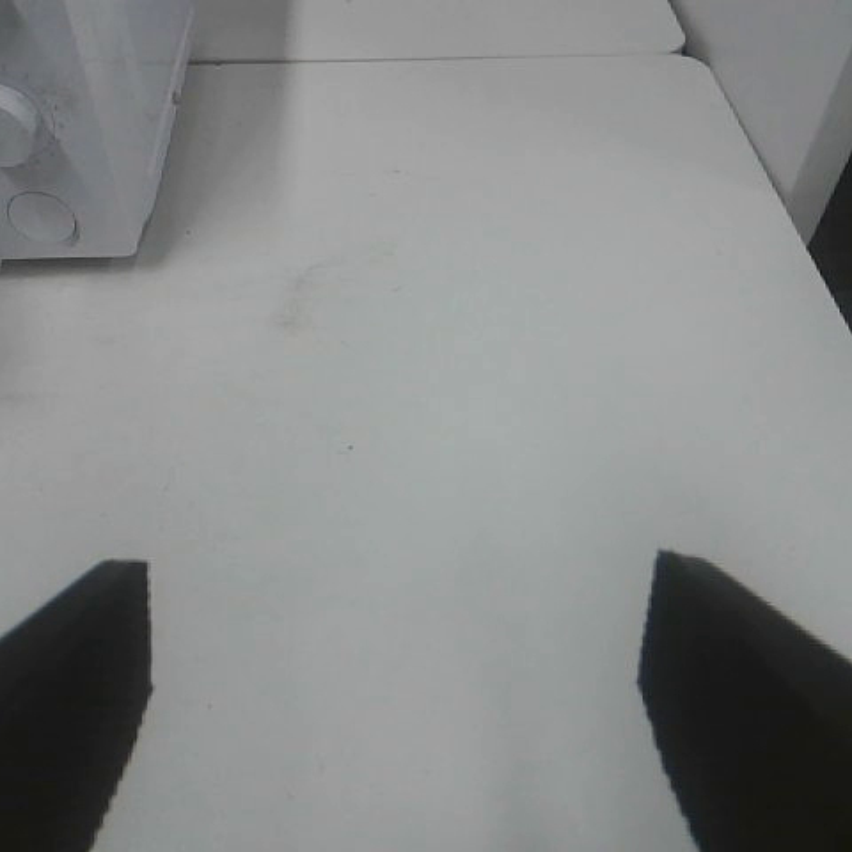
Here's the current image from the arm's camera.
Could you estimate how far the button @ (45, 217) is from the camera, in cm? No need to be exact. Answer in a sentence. The button @ (45, 217) appears at a camera distance of 49 cm.
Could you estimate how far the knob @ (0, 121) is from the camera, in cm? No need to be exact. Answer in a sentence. The knob @ (0, 121) appears at a camera distance of 43 cm.
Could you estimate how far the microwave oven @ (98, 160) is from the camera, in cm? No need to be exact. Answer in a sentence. The microwave oven @ (98, 160) appears at a camera distance of 46 cm.
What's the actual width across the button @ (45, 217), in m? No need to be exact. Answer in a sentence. Measured across, the button @ (45, 217) comes to 0.04 m.
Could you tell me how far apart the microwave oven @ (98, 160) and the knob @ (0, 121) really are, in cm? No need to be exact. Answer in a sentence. Taking depth into account, the microwave oven @ (98, 160) and the knob @ (0, 121) are 5 cm apart.
